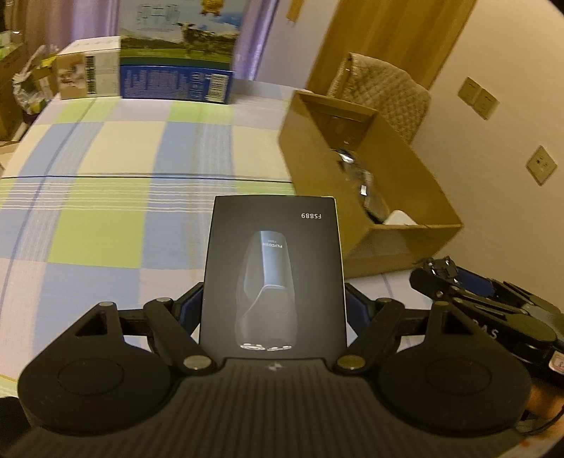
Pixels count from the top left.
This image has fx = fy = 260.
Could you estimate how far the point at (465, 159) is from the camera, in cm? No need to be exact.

Around 73 cm.

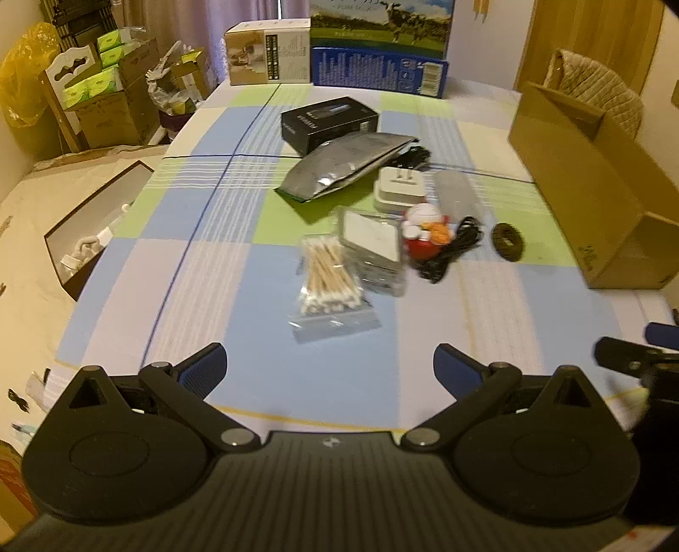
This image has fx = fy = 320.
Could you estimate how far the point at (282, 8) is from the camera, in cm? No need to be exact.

Around 116 cm.

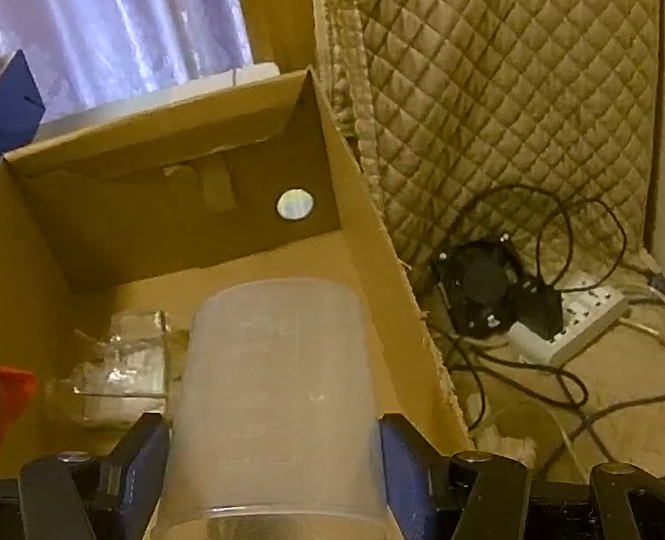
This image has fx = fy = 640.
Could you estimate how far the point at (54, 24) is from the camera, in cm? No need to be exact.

Around 142 cm.

